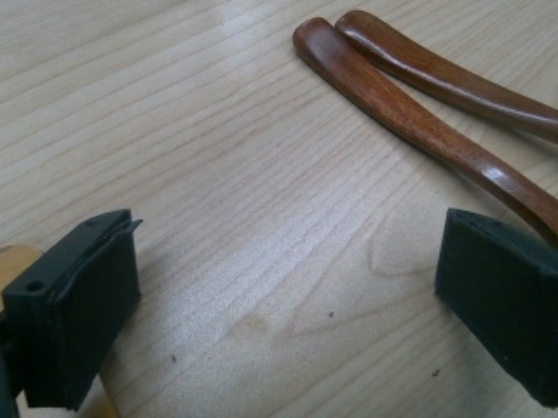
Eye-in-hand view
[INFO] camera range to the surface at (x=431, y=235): 11.3 cm
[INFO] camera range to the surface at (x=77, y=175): 11.4 cm
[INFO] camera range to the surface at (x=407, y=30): 15.5 cm
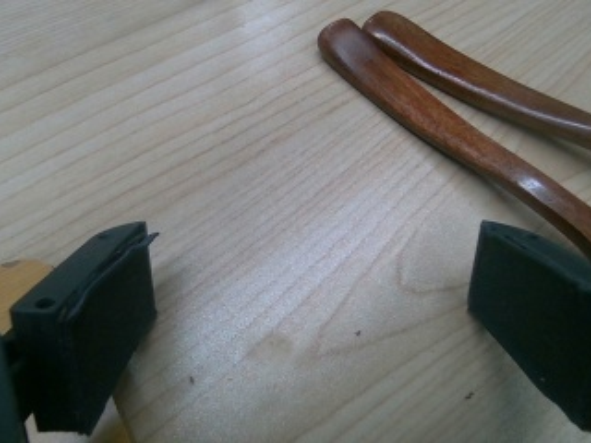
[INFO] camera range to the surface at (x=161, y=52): 14.2 cm
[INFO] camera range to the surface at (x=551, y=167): 12.7 cm
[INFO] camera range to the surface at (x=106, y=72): 13.6 cm
